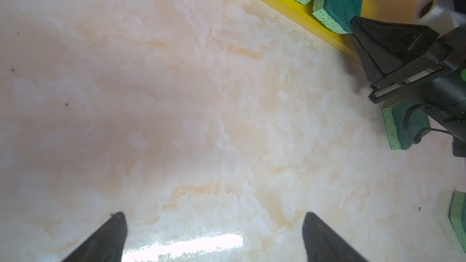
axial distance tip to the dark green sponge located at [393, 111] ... 22.0 cm
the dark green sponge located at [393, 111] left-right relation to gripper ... right
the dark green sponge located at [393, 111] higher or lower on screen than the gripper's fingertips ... higher
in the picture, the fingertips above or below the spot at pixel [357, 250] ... above
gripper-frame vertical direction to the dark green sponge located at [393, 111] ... down
